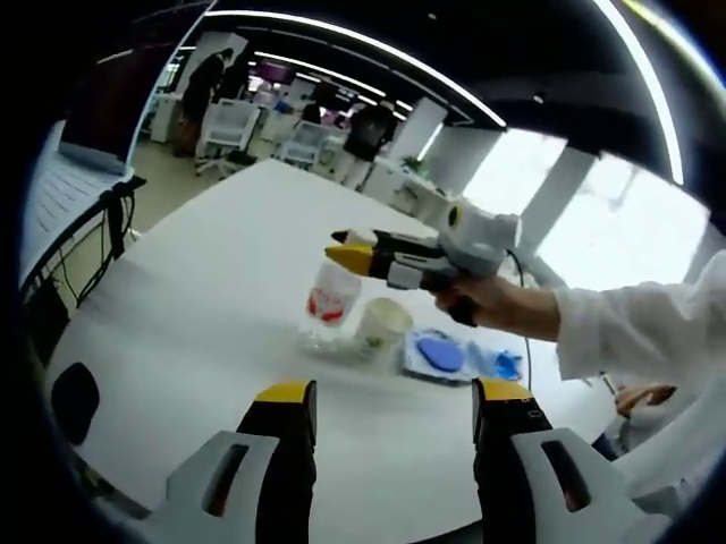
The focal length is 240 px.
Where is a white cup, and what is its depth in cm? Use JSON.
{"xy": [383, 325], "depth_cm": 30.7}
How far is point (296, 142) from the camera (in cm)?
219.9
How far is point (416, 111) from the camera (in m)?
4.489
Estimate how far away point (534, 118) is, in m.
2.882
